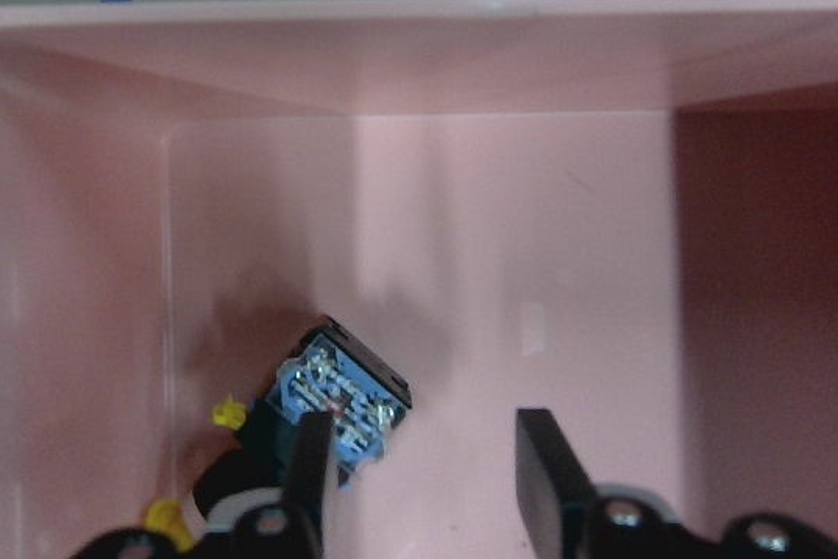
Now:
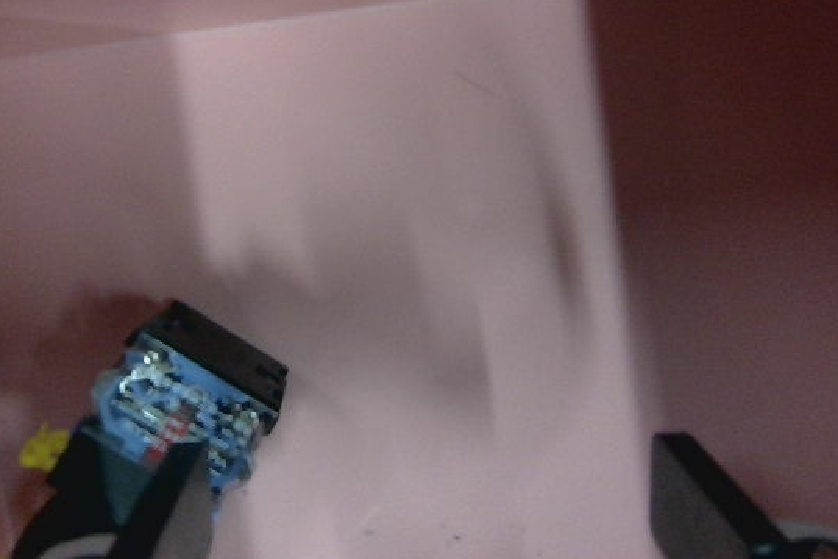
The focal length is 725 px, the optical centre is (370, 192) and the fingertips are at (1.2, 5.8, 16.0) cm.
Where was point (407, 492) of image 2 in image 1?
[488, 499]
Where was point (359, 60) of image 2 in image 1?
[493, 152]
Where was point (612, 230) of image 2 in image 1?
[676, 313]
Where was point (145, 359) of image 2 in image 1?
[319, 354]
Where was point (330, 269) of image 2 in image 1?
[450, 312]
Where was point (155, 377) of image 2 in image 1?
[324, 369]
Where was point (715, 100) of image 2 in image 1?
[768, 220]
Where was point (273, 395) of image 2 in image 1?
[406, 397]
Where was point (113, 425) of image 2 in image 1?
[288, 400]
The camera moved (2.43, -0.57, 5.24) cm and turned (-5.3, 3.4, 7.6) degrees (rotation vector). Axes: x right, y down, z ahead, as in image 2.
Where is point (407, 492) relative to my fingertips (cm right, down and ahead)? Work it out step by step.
Same point in image 1: (488, 499)
Lens distortion: small
Corrected for the turn = (488, 499) rotated by (5.3, -3.4, -7.6) degrees = (475, 406)
Parallax in y = 406 - 492 = -86 px
Pixels from centre = 406 - 192 = 214 px
Depth = (focal length * move down - pixels from centre * move ahead) / parallax = (725 * (-0.57) - 214 * 5.24) / (-86) = (-413.25 - 1121.36) / (-86) = -1534.61 / (-86) = 17.8 cm
Right of the camera = (x - centre x) * depth / focal length = (407 - 370) * 17.8 / 725 = 0.9 cm
Down from the camera = (y - centre y) * depth / focal length = (492 - 192) * 17.8 / 725 = 7.4 cm
From the fingertips = (right, down, depth) - fingertips = (0.9, 7.4, 17.8) - (1.2, 5.8, 16.0) = (-0.3, 1.6, 1.8) cm
Between the fingers? no
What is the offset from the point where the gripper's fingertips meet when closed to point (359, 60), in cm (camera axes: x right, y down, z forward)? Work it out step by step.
Same point in image 1: (493, 152)
Lens distortion: small
Corrected for the turn = (493, 152) rotated by (5.3, -3.4, -7.6) degrees = (439, 72)
Parallax in x = 439 - 359 = 80 px
Pixels from centre = 439 - 370 = 69 px
Depth = (focal length * move right - pixels from centre * move ahead) / parallax = (725 * 2.43 - 69 * 5.24) / 80 = (1761.75 - 361.56) / 80 = 1400.19 / 80 = 17.5 cm
Right of the camera = (x - centre x) * depth / focal length = (359 - 370) * 17.5 / 725 = -0.3 cm
Down from the camera = (y - centre y) * depth / focal length = (60 - 192) * 17.5 / 725 = -3.2 cm
From the fingertips = (right, down, depth) - fingertips = (-0.3, -3.2, 17.5) - (1.2, 5.8, 16.0) = (-1.5, -9.0, 1.5) cm
Between the fingers? no
